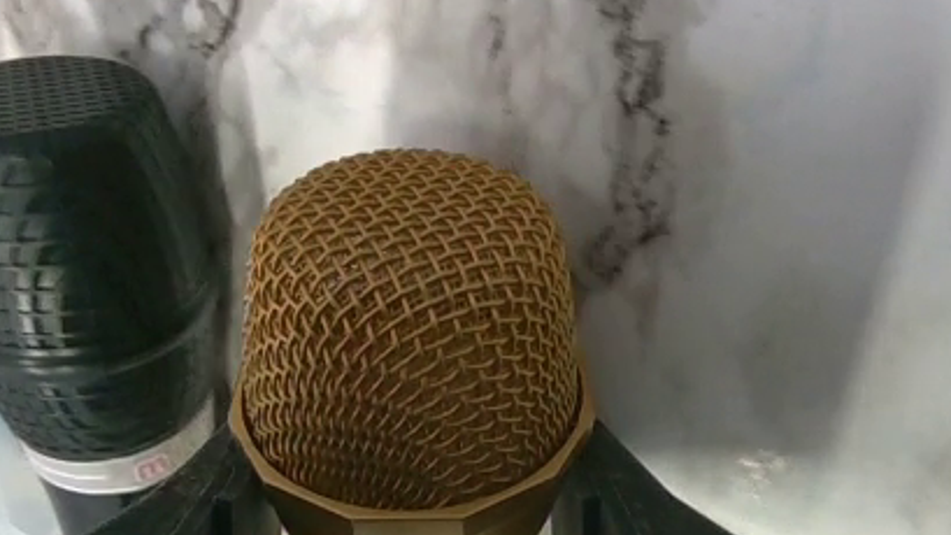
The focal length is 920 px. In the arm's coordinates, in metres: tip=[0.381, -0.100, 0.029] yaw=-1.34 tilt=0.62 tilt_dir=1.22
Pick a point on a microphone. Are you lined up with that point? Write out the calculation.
Microphone: at (66, 219)
Where the gripper would land if it went straight down: (424, 444)
Offset right in the image ≈ -0.048 m
Offset up in the image ≈ 0.038 m
Image right, in the arm's axes = (cos(yaw), sin(yaw)) = (cos(-1.34), sin(-1.34)) = (0.229, -0.973)
Image up, in the arm's axes = (-sin(yaw), cos(yaw)) = (0.973, 0.229)
Move = offset right × image right + offset up × image up = -0.048 × (0.229, -0.973) + 0.038 × (0.973, 0.229) = (0.026, 0.055) m
Goal = tip + move = (0.381, -0.100) + (0.026, 0.055) = (0.407, -0.045) m
Length of the move = √(0.026² + 0.055²) = 0.061 m
Lined up (within 0.02 m)? 0.061 ≥ 0.02, so no
